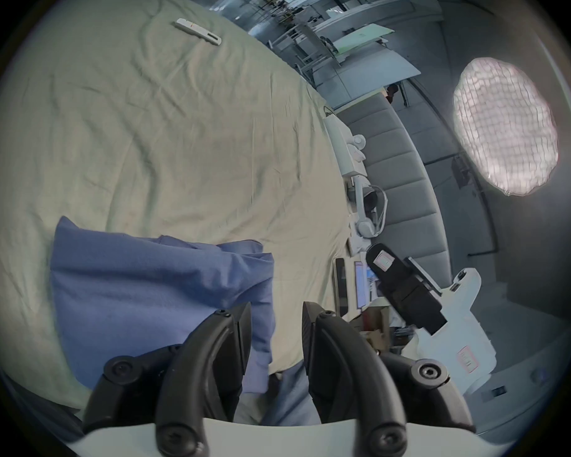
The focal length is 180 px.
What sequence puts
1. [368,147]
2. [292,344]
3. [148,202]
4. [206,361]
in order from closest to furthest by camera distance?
[206,361]
[148,202]
[292,344]
[368,147]

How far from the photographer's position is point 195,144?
0.713 feet

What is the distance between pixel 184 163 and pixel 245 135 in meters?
0.152

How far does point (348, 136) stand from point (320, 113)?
6.77 inches

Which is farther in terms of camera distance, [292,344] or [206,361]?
[292,344]

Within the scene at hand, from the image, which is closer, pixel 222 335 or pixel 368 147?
pixel 222 335

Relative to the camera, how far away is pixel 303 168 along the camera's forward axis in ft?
1.454

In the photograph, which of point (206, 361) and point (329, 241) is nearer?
point (206, 361)

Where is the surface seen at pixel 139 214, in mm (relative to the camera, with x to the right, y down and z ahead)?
(-156, -15, 146)

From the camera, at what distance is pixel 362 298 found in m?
0.563

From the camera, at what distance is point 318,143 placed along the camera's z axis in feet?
1.874

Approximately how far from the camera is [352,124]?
35.40 inches

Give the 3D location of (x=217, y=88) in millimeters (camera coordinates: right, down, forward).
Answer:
(-136, -285, 267)

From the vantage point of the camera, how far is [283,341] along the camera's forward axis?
0.257 meters

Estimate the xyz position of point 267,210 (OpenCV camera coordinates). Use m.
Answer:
(-0.031, -0.032, 0.306)

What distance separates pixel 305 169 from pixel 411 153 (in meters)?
0.622

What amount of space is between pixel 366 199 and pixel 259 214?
1.999ft

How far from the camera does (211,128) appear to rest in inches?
9.57

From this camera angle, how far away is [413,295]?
0.460 feet

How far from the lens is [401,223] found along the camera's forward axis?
0.671m

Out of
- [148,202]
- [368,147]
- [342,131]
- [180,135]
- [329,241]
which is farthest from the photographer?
[368,147]

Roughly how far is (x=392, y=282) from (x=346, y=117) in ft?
3.634

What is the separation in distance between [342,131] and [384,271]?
2.302ft
